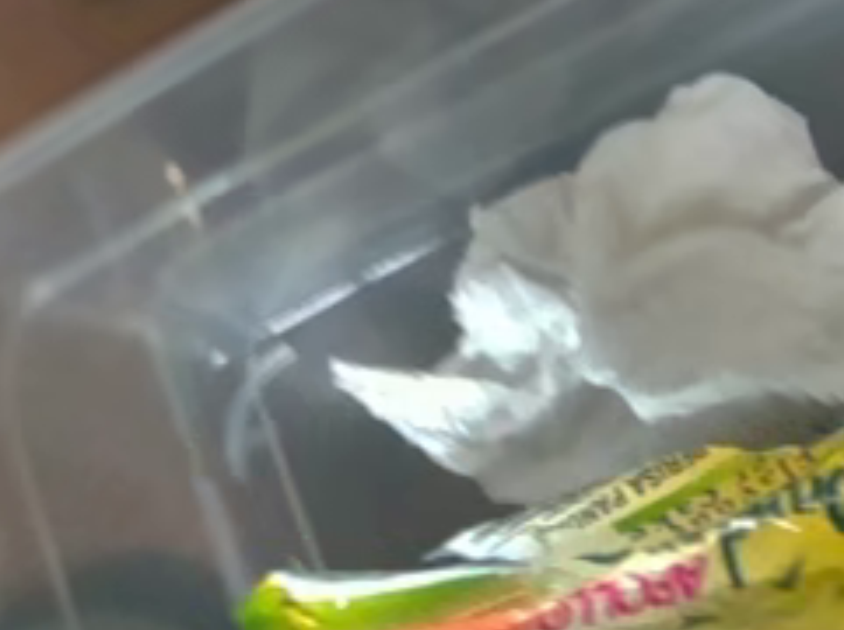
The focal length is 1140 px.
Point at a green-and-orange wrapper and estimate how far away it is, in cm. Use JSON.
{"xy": [733, 565], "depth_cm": 19.4}
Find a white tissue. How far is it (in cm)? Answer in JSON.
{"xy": [712, 295], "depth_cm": 19.2}
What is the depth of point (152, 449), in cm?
27.1
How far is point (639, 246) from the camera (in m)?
0.197
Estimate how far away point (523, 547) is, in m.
0.200
